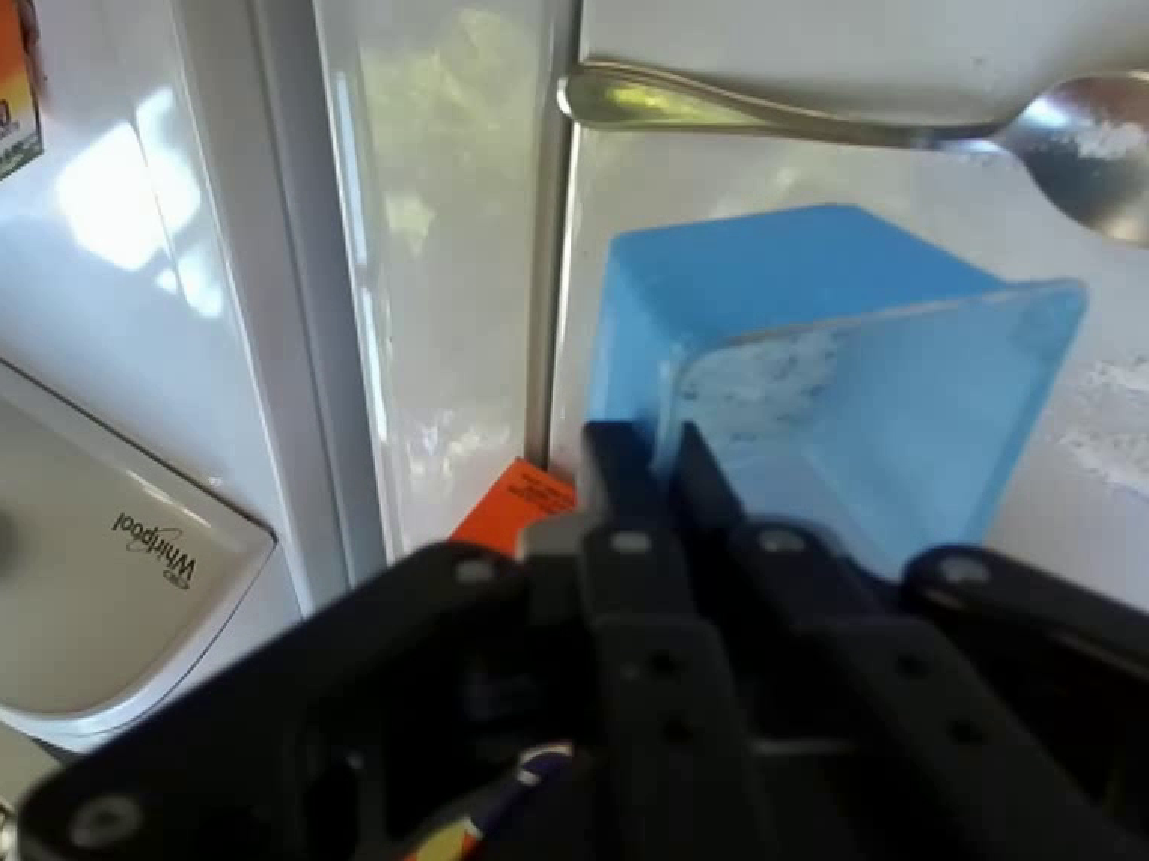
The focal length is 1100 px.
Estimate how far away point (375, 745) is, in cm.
10.4
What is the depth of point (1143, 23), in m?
0.203
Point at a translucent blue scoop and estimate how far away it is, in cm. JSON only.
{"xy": [806, 336], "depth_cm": 15.5}
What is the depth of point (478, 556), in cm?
12.2
